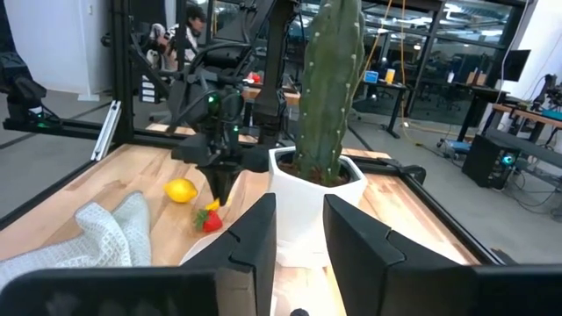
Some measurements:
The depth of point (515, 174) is 334.9 cm.
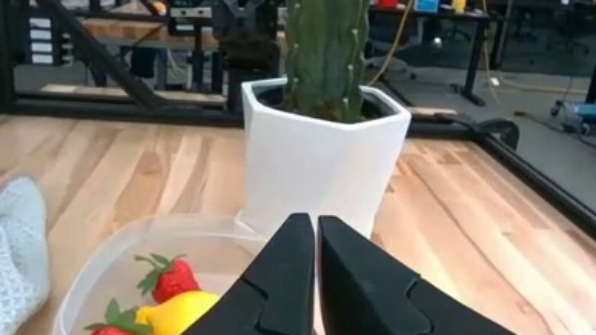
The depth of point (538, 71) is 499.9 cm.
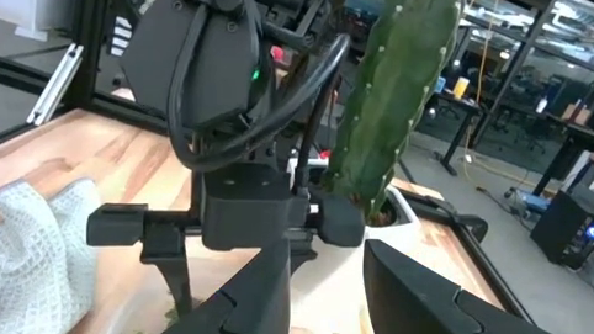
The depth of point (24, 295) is 29.5 cm.
